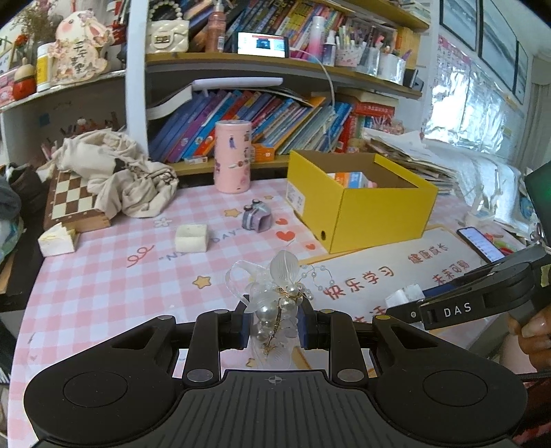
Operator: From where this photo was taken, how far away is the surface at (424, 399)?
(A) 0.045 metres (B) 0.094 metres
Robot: A
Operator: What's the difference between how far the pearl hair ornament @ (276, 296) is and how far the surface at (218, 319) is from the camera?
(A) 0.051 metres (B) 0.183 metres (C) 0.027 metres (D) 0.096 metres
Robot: C
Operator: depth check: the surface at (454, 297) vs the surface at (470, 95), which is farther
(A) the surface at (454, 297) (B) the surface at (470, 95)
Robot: B
